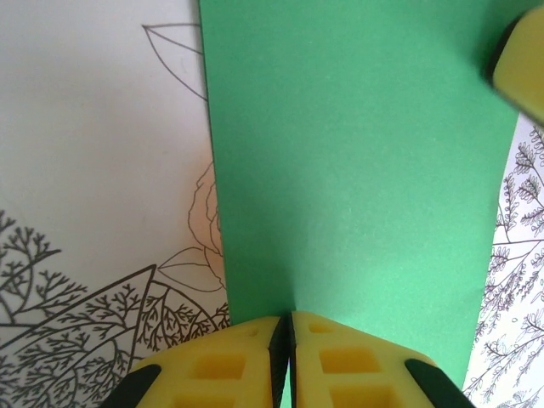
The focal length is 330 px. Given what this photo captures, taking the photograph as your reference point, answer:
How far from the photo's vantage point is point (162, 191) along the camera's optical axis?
6.6cm

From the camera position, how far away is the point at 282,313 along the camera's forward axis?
0.091 m

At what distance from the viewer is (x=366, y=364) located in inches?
2.67

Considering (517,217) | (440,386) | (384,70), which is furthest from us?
(517,217)

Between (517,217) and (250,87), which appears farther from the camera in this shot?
(517,217)

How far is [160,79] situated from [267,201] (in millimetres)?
34

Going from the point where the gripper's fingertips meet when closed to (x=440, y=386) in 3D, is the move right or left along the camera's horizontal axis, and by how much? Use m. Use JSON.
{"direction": "right", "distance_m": 0.026}

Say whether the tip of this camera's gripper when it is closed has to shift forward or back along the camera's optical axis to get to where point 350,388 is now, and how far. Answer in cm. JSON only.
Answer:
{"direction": "back", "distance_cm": 3.7}

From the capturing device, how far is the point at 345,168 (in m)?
0.087

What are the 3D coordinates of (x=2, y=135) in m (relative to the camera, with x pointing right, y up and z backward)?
(-0.043, 0.011, -0.052)

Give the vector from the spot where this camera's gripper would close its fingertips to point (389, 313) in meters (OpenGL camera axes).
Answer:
(0.037, -0.003, -0.018)

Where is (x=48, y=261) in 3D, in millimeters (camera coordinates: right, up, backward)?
(-42, -10, -60)

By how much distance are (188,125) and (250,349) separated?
47 mm

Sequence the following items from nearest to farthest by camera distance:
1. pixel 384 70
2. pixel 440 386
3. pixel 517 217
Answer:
pixel 440 386 < pixel 384 70 < pixel 517 217

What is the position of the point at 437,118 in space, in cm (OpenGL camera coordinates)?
(4.8, 2.6, -9.8)

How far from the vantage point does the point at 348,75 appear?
80mm

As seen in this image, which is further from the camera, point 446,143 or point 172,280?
point 446,143

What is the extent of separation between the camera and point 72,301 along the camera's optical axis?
2.53 inches

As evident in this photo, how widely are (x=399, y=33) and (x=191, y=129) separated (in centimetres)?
5.9

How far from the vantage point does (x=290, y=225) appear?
8.4 centimetres

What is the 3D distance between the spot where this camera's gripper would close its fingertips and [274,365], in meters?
0.019

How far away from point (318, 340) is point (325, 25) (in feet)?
0.227

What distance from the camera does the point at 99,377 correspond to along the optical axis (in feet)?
0.234

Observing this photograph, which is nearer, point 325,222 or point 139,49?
point 139,49

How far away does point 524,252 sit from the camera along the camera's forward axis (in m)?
0.147
